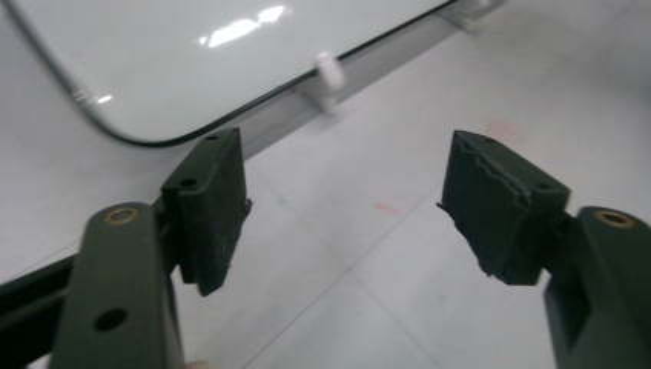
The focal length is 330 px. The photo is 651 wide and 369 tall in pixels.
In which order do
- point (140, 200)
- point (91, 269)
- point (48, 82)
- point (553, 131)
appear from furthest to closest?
point (553, 131), point (48, 82), point (140, 200), point (91, 269)

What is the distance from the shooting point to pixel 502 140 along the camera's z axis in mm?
229

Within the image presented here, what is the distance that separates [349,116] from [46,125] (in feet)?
0.574

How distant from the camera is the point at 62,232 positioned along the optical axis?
0.155 m

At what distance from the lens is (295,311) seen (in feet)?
0.497

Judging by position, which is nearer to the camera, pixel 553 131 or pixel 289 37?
pixel 289 37

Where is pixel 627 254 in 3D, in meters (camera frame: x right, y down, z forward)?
(0.057, 0.013, 0.063)

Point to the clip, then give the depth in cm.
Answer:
(329, 71), 19.0 cm

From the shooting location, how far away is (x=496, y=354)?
0.502 feet

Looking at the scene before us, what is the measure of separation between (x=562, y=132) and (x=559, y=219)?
21.0 centimetres

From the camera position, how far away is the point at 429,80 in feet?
0.827

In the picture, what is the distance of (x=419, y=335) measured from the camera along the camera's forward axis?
0.503ft

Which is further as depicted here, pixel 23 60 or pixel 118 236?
pixel 23 60

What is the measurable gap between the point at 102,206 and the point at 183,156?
1.85 inches

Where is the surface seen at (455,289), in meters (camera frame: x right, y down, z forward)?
(0.065, 0.053, 0.167)

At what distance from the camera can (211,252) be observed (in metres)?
0.085

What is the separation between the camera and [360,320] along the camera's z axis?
0.153 m

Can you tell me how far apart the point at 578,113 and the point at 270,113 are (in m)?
0.237
